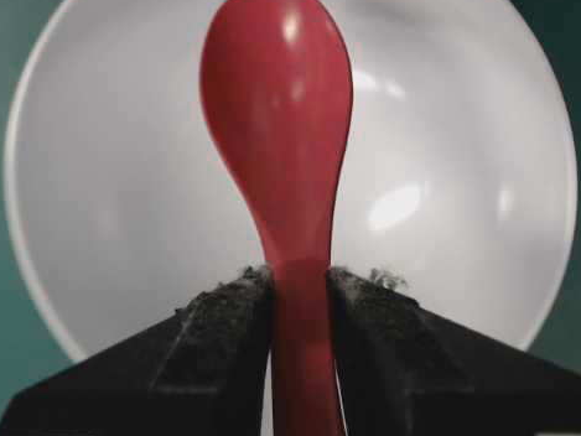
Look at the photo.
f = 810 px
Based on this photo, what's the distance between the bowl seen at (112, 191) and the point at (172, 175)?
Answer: About 0.023 metres apart.
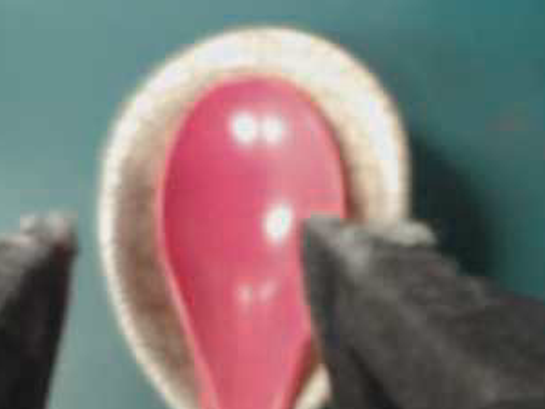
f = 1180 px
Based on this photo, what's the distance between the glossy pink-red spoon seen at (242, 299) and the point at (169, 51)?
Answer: About 0.085 metres apart.
